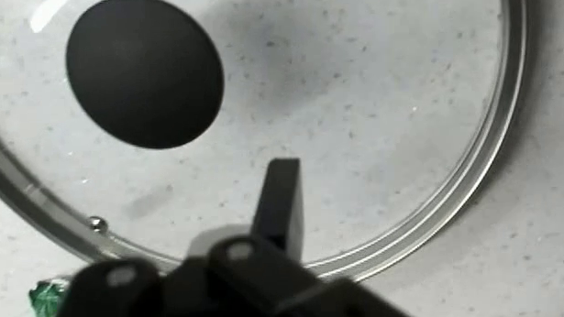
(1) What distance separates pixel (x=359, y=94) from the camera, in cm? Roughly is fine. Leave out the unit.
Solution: 30
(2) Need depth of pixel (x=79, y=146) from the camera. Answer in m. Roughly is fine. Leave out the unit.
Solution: 0.34
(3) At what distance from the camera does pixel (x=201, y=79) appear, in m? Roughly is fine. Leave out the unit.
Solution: 0.24
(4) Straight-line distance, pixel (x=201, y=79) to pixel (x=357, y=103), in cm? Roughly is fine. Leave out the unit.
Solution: 9
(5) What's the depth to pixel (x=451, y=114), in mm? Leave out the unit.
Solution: 291
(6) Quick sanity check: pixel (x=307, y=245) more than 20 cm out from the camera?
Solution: yes
